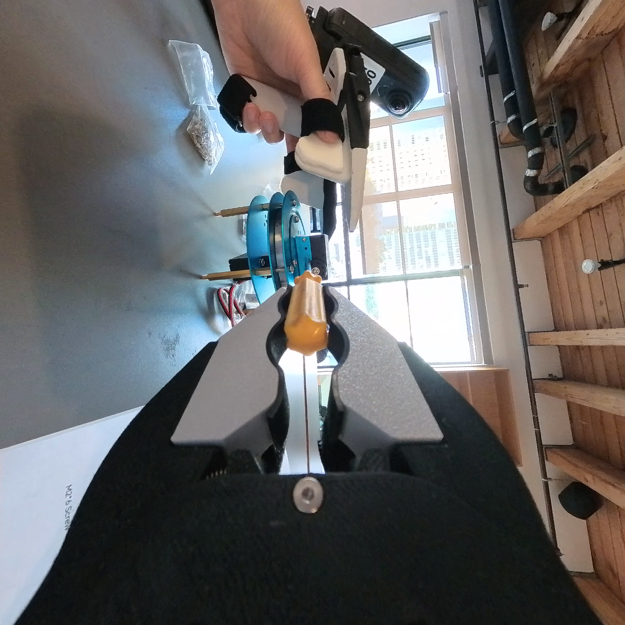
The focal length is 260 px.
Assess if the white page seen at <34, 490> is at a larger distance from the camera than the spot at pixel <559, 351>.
No.

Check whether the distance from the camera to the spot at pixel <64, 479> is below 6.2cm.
No.

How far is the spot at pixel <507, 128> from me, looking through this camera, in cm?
308.2cm.

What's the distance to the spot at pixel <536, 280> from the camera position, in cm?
304.0cm.

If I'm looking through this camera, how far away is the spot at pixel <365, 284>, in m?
3.727m.

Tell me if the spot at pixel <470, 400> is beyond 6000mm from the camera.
No.

